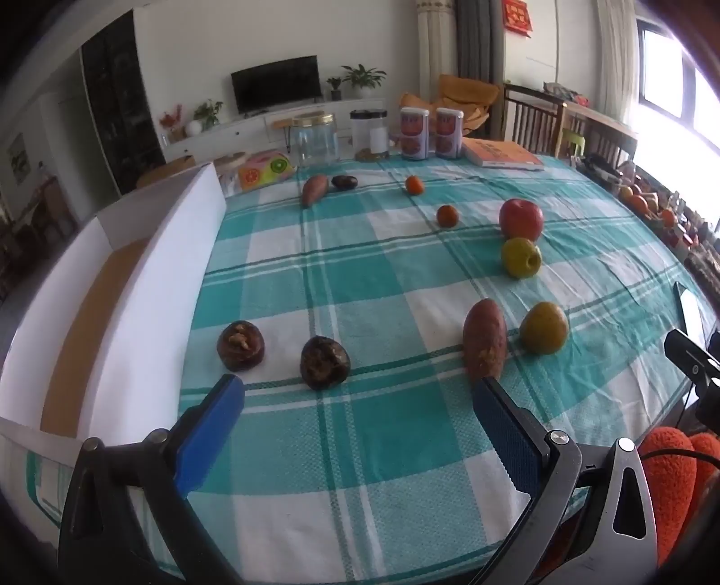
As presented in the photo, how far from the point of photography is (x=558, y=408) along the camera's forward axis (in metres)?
0.180

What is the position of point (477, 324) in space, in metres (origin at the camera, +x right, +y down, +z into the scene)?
(0.101, 0.022, 0.216)

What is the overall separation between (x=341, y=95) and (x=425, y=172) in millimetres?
2521

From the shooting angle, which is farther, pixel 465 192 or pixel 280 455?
pixel 465 192

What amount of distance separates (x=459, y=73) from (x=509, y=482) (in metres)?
3.024

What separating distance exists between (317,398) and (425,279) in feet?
0.562

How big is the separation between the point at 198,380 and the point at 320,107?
108.90 inches

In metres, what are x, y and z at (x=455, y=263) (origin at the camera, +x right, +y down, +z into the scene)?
(0.118, -0.041, 0.315)

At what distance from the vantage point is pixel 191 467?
0.061m

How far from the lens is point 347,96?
2279 mm

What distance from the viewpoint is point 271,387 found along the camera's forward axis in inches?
8.84

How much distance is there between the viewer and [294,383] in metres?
0.226

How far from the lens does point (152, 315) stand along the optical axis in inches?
7.88

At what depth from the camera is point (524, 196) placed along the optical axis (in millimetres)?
436

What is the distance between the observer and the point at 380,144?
542mm

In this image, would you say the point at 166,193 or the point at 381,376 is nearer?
the point at 381,376

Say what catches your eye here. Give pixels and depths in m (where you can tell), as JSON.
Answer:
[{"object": "teal checked tablecloth", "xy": [360, 279], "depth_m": 0.308}, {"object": "sweet potato", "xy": [485, 344], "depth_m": 0.202}, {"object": "yellow-brown pear", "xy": [543, 327], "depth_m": 0.200}, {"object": "orange book", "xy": [502, 154], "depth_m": 0.543}, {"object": "red apple", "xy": [521, 219], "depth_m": 0.306}, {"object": "white box", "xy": [113, 315]}]

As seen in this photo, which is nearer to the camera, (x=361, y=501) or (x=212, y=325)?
(x=361, y=501)
